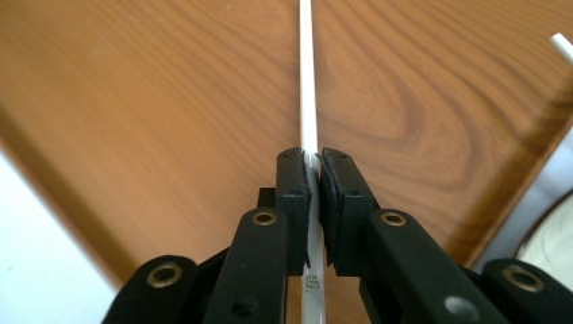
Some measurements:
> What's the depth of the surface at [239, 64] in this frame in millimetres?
I'd say 141 millimetres.
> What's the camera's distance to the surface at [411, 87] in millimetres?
138 millimetres or so.
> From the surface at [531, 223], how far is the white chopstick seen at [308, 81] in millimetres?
Roughly 112 millimetres.
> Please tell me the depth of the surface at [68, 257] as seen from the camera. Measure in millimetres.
Looks like 117 millimetres.
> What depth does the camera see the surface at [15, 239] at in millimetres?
Roughly 119 millimetres from the viewpoint.
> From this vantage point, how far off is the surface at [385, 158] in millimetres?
Maybe 128 millimetres.
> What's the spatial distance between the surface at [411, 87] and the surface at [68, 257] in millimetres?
About 166 millimetres apart.
